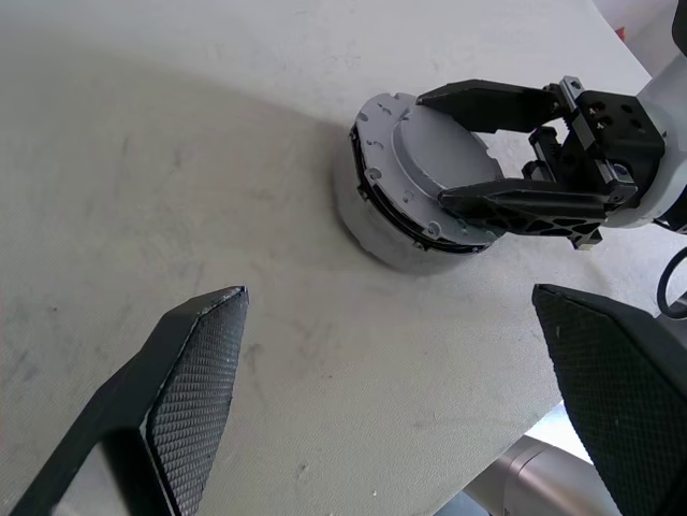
What's the length of the vector from the motor housing at x=391, y=231 to the round grey lid at x=424, y=172? [m] No need to be exact.
about 0.03 m

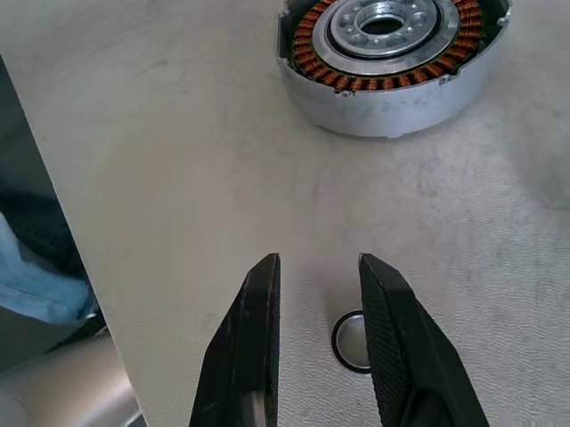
What's the length of the vector from the spot at pixel x=427, y=198 to the spot at pixel x=141, y=125? [m] No need to be exact.
about 0.15 m

